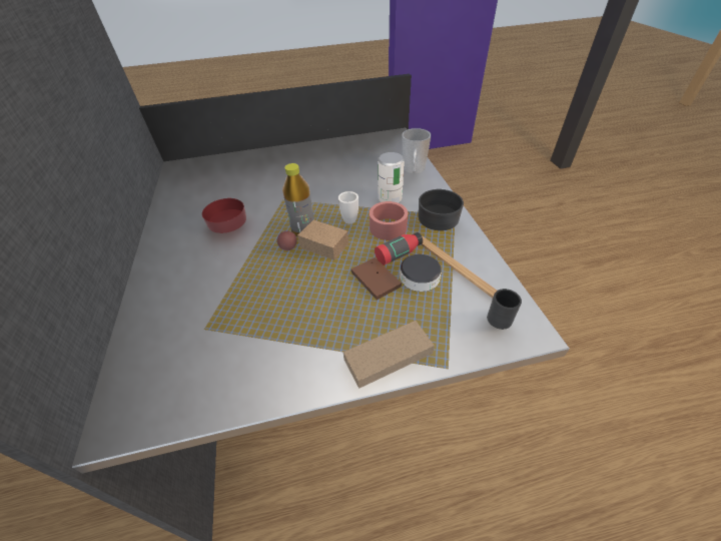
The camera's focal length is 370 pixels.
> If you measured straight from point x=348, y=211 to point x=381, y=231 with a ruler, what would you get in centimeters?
9.6 centimeters
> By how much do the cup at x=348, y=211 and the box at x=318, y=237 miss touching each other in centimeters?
5.7 centimeters
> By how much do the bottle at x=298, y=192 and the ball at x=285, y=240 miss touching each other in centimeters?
2.1 centimeters
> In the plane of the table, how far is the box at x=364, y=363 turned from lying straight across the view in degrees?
26°
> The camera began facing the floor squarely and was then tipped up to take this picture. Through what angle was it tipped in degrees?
45°
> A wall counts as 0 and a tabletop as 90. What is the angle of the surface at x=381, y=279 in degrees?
90°
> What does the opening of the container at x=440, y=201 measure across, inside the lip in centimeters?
10.2 centimeters
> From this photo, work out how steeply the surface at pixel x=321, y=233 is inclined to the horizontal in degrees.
0°
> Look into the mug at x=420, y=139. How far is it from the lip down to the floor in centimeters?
9.5 centimeters
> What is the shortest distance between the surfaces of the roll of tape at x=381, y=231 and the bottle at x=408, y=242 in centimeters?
2.5 centimeters
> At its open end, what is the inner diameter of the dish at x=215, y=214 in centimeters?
10.4 centimeters
